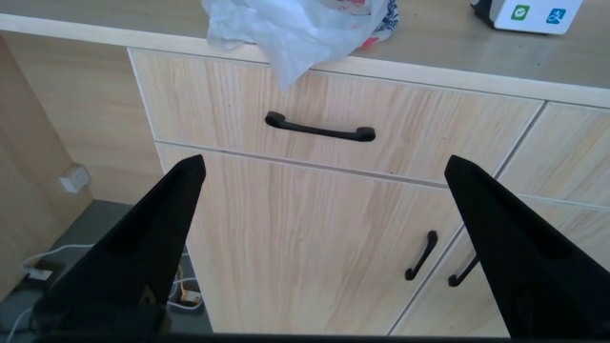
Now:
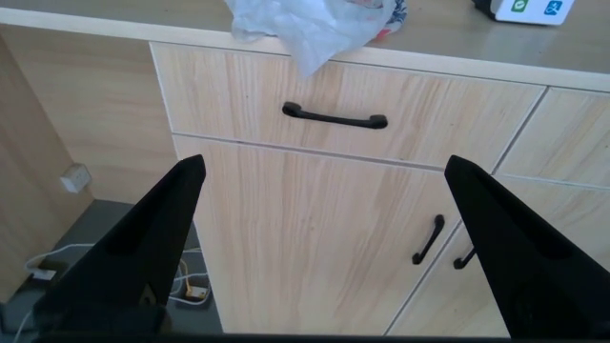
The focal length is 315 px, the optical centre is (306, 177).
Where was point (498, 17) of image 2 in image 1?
[496, 25]
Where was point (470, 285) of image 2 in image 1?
[465, 302]
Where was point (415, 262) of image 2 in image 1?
[407, 278]
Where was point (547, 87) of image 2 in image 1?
[545, 101]
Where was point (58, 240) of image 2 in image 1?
[56, 240]
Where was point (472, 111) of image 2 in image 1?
[465, 126]
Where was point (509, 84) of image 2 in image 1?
[504, 98]
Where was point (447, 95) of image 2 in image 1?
[438, 108]
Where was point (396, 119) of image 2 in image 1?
[384, 132]
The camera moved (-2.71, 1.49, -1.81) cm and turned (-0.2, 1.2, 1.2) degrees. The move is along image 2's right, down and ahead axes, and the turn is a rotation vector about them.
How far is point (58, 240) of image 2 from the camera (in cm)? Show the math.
Match in image 1: (56, 240)
Lens distortion: small
Without the rotation = (56, 240) rotated by (0.2, -1.2, -1.2) degrees = (47, 245)
Disparity in x = 47 - 58 = -11 px
Pixels from centre = 47 - 306 = -259 px
Depth = (focal length * move right - pixels from centre * move ahead) / disparity = (315 * (-2.71) - (-259) * (-1.81)) / (-11) = (-853.65 - 468.79) / (-11) = -1322.44 / (-11) = 120.2 cm
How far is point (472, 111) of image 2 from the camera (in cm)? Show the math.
Match in image 1: (465, 126)
Lens distortion: small
Without the rotation = (465, 126) rotated by (0.2, -1.2, -1.2) degrees = (456, 122)
Disparity in x = 456 - 472 = -16 px
Pixels from centre = 456 - 306 = 150 px
Depth = (focal length * move right - pixels from centre * move ahead) / disparity = (315 * (-2.71) - 150 * (-1.81)) / (-16) = (-853.65 - (-271.5)) / (-16) = -582.15 / (-16) = 36.4 cm
